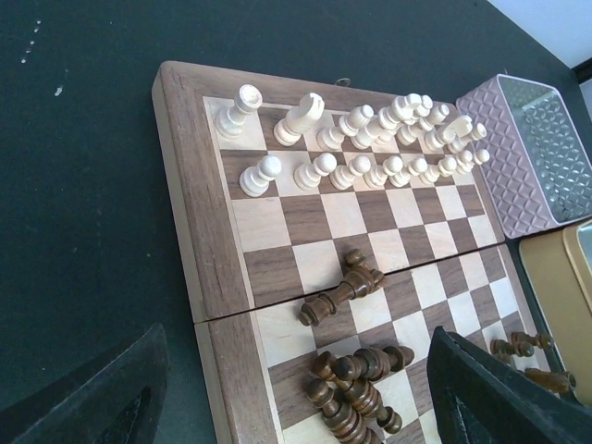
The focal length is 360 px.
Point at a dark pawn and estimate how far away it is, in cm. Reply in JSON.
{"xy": [344, 421], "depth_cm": 17.6}
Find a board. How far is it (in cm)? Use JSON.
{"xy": [260, 351], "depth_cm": 17.8}
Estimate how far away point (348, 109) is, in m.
0.269
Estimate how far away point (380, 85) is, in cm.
34.3
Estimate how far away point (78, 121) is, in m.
0.188
